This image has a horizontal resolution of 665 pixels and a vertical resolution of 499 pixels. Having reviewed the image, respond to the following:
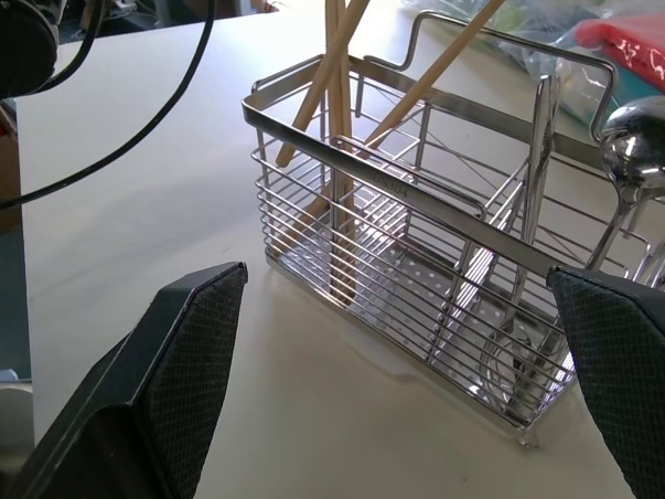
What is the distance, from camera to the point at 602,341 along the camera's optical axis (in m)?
0.079

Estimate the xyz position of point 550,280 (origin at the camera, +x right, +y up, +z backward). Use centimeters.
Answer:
(5.2, -0.7, -10.2)

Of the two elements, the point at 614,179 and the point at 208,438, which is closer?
the point at 208,438

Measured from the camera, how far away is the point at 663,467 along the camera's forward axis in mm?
64

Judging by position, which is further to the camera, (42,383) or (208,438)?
(42,383)

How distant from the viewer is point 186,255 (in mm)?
345

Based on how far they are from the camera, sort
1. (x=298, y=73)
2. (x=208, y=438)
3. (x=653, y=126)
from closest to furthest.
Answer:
(x=208, y=438)
(x=653, y=126)
(x=298, y=73)

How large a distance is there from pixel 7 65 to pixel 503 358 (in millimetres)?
315

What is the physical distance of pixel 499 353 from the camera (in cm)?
25.0

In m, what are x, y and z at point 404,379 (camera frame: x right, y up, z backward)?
(0.046, -0.083, -0.277)

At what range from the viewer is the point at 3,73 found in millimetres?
218

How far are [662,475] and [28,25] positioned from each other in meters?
0.287

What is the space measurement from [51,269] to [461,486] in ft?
1.070

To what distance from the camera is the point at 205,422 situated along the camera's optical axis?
0.075 metres

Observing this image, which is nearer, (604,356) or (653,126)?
(604,356)

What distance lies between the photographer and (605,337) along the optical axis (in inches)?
3.08

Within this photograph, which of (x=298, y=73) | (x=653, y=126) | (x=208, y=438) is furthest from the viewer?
(x=298, y=73)

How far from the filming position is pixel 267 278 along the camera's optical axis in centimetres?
33.2

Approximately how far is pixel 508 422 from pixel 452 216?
0.483 feet

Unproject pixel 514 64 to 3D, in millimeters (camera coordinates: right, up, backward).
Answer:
(248, 252, -586)

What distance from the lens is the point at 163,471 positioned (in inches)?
2.46

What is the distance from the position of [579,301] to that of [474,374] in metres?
0.198

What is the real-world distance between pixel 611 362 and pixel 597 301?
0.011 metres
